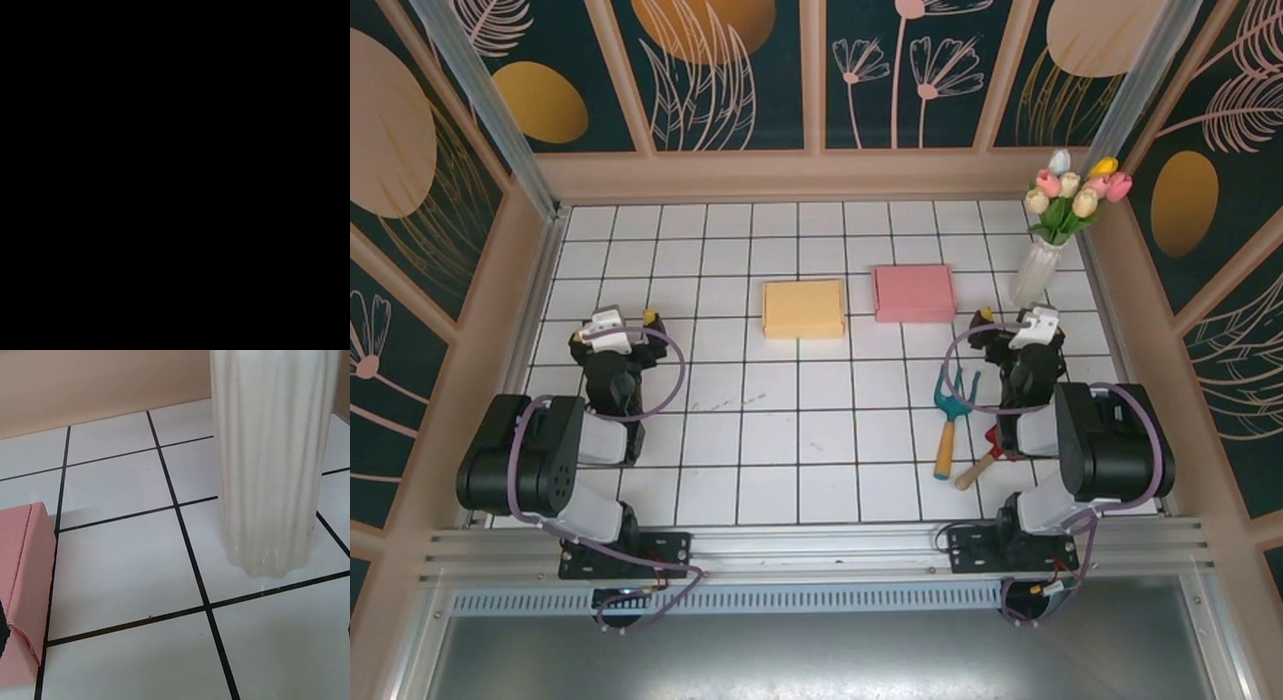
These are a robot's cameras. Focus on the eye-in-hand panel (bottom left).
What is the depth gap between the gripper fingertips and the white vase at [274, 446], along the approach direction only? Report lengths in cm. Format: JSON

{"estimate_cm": 9.5}

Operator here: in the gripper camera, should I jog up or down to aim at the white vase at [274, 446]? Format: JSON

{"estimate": "up"}

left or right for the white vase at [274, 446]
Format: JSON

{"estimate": "right"}

